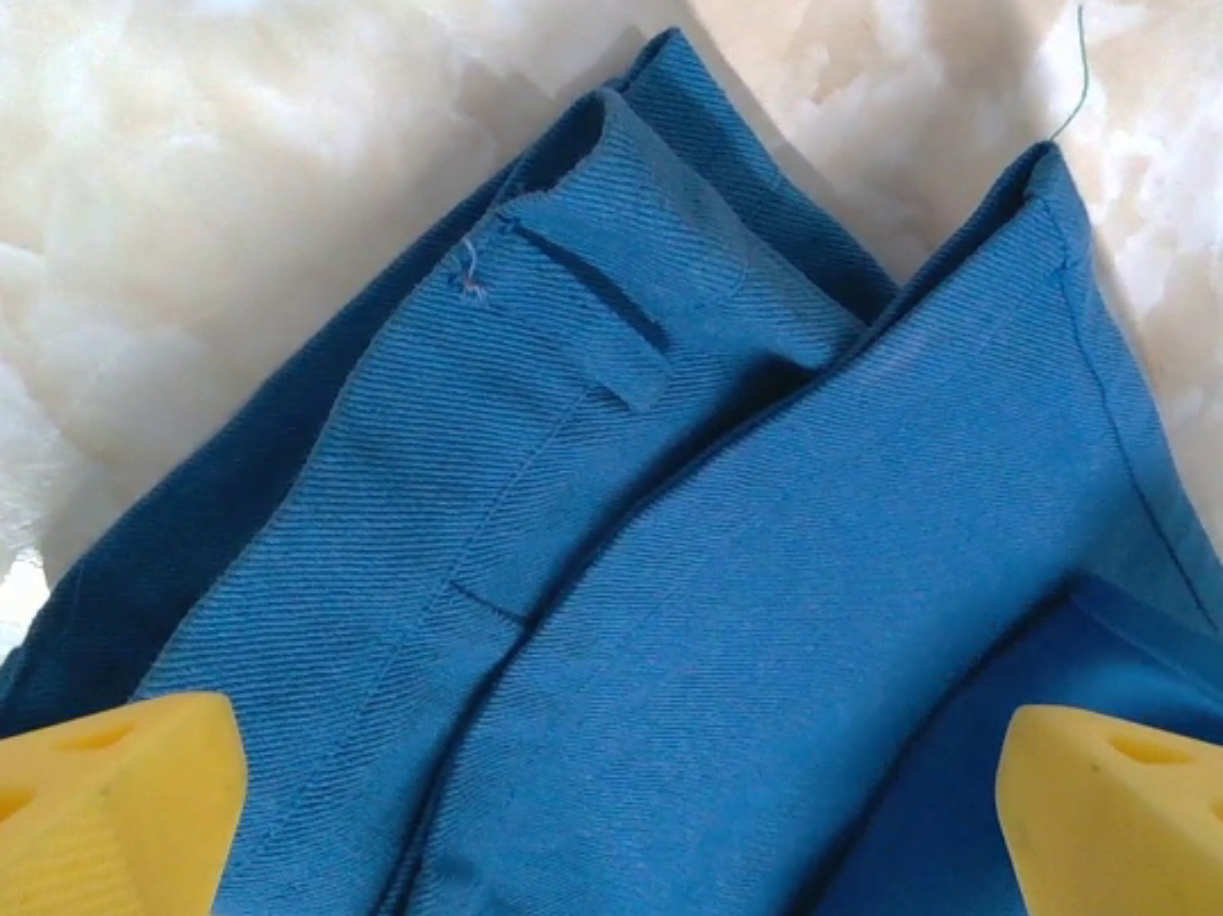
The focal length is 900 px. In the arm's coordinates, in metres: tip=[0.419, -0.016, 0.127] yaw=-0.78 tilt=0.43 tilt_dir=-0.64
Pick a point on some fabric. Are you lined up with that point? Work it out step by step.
Fabric: at (705, 710)
Where the gripper would land: (442, 454)
Offset right in the picture ≈ 0.062 m
Offset up in the picture ≈ -0.087 m
Picture right, in the arm's axes = (cos(yaw), sin(yaw)) = (cos(-0.78), sin(-0.78)) = (0.711, -0.703)
Picture up, in the arm's axes = (-sin(yaw), cos(yaw)) = (0.703, 0.711)
Move = offset right × picture right + offset up × picture up = 0.062 × (0.711, -0.703) + (-0.087) × (0.703, 0.711) = (-0.017, -0.105) m
Target = tip + move = (0.419, -0.016) + (-0.017, -0.105) = (0.402, -0.121) m
Length of the move = √((-0.017)² + (-0.105)²) = 0.106 m
Lined up (within 0.02 m)? 0.106 ≥ 0.02, so no
